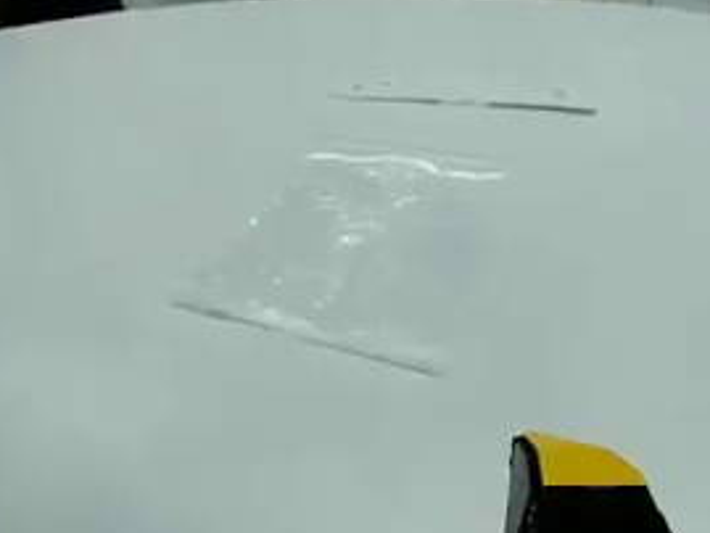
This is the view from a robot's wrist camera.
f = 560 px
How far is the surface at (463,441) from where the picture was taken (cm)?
25.2
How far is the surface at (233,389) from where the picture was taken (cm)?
28.3
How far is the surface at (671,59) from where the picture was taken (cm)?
67.6
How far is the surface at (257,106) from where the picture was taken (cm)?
60.3
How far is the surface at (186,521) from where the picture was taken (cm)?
21.9
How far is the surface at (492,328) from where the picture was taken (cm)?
31.2
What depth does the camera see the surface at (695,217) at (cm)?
37.7
